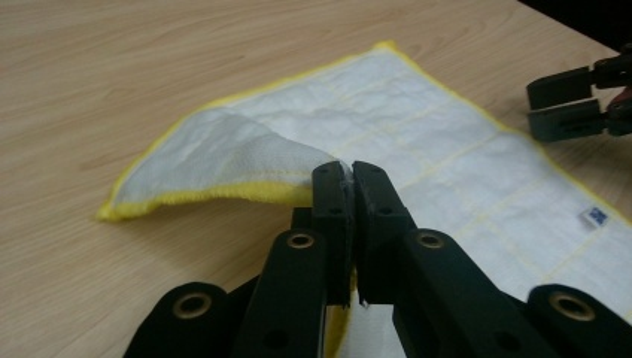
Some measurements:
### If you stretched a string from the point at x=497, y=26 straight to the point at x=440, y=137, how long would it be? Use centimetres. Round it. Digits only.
23

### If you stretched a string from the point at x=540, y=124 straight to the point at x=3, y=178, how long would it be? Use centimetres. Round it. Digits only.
34

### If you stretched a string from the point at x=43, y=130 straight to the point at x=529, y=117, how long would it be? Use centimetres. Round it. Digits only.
33

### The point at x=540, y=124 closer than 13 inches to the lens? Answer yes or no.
Yes.

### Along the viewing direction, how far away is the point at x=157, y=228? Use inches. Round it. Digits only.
7

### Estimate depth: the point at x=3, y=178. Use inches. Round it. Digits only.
7

